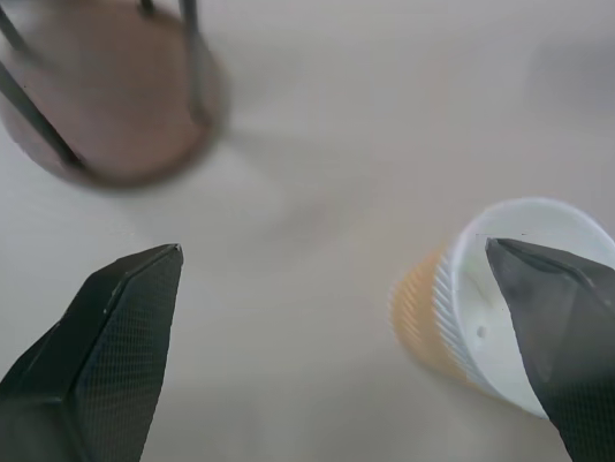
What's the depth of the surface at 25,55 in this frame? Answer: 0.220 meters
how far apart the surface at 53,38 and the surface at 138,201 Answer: 0.097 meters
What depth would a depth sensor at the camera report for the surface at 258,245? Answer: 0.226 meters
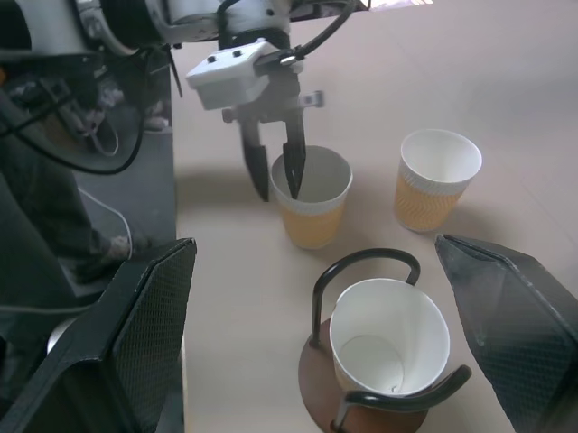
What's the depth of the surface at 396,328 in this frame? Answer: 0.270 meters
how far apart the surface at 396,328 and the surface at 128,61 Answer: 0.314 meters
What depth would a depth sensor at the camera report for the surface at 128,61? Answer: 0.306 meters
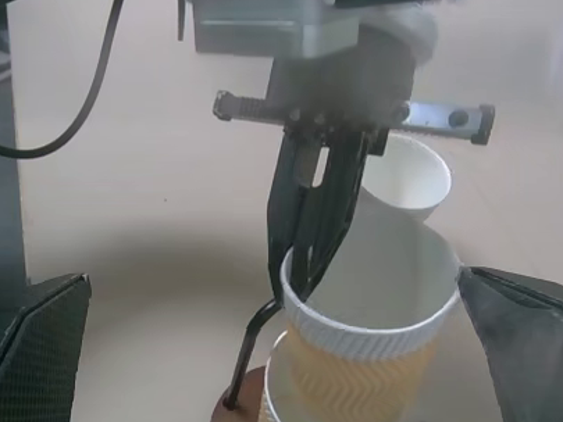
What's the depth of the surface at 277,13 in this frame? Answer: 0.148 meters
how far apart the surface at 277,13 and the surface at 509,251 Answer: 0.369 meters
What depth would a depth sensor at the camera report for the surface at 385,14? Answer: 0.173 meters
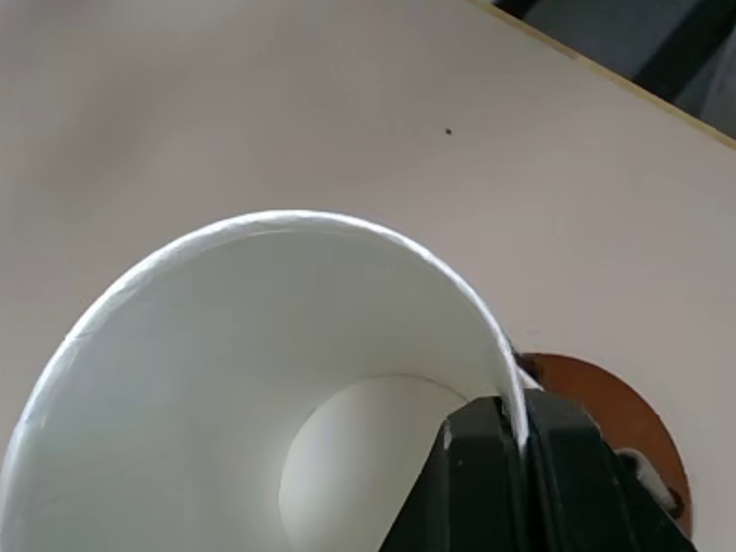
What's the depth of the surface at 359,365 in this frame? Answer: 0.148 meters
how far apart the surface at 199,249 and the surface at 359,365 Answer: 0.054 meters
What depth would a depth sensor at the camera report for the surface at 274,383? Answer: 0.139 meters
